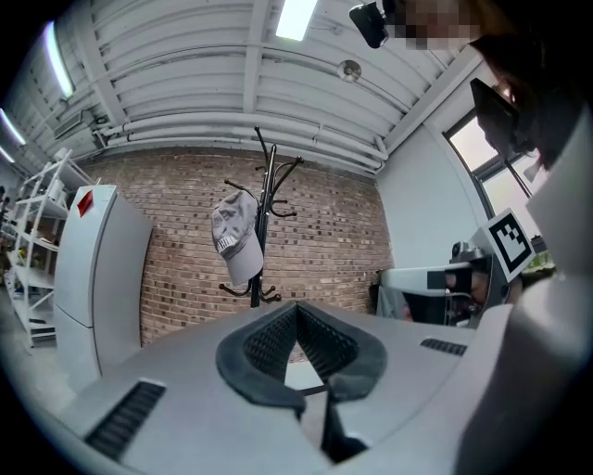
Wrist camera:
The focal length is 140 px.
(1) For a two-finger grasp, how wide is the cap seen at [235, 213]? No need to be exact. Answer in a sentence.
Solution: For the cap seen at [235, 213], the width is 12 cm.
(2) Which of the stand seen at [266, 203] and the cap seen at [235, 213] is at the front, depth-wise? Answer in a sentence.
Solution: Comparing how far the stand seen at [266, 203] and the cap seen at [235, 213] are from the camera, the nearer is the cap.
